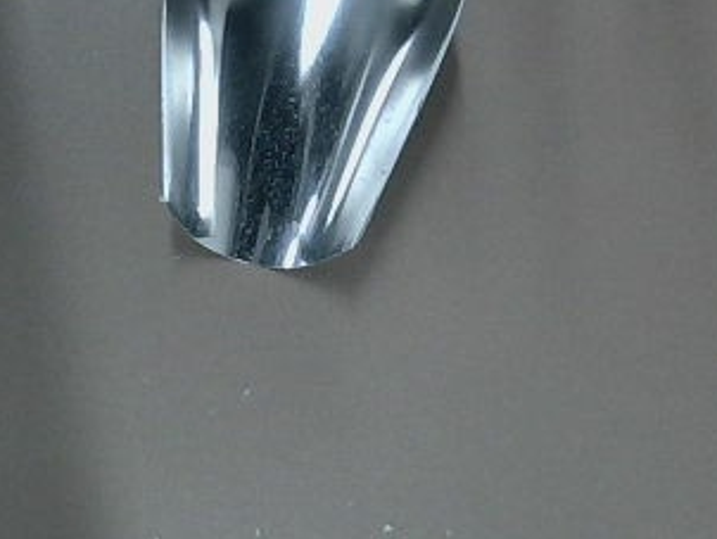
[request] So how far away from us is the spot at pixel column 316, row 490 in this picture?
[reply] 38.4 centimeters.
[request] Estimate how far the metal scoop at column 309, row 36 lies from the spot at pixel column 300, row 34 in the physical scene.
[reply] 0.3 centimeters.
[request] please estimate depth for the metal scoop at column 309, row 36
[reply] 37.1 centimeters.
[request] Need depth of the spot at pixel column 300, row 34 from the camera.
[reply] 37.0 centimeters.
